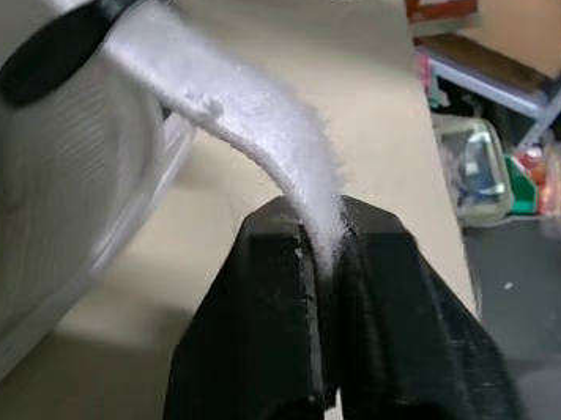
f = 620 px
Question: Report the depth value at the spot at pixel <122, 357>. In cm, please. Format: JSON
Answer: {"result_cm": 10.3}

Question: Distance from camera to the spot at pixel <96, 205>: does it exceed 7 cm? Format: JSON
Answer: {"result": true}

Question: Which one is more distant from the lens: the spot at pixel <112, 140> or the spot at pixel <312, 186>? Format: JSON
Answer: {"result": "spot at pixel <112, 140>"}

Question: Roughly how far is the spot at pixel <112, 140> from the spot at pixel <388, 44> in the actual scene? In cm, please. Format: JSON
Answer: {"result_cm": 15.3}

